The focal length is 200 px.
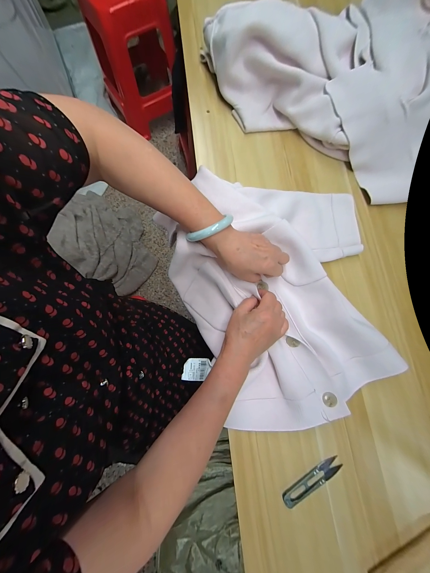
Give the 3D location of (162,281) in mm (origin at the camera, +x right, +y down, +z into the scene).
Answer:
(-290, -30, 1113)

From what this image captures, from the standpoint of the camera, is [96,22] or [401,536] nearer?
[401,536]

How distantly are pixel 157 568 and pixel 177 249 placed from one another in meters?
1.41

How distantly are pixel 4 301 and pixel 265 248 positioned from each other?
0.28m

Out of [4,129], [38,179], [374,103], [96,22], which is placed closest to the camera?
[4,129]

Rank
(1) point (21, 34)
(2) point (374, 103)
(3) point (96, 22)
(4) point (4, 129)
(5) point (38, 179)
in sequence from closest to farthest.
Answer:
(4) point (4, 129) < (5) point (38, 179) < (2) point (374, 103) < (1) point (21, 34) < (3) point (96, 22)

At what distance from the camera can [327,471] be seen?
0.31 meters

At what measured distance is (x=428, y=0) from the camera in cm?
52.4

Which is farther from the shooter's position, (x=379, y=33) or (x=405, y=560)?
(x=379, y=33)

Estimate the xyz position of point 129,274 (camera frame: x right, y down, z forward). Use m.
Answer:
(-0.455, -0.062, 1.071)

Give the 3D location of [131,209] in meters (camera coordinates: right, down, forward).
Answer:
(-0.494, -0.453, 1.185)

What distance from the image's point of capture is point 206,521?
0.89m

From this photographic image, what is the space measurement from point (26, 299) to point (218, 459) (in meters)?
1.12

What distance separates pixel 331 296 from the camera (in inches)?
12.81

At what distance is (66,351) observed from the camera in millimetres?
205

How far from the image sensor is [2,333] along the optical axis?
0.497 ft

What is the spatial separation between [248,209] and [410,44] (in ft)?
1.59

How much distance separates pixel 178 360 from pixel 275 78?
0.63 metres

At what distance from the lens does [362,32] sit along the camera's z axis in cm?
38.2

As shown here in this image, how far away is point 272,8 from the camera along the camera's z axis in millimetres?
369

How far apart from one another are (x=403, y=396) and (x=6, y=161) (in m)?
0.58

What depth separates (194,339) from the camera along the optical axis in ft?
1.61

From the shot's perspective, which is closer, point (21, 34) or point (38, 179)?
point (38, 179)
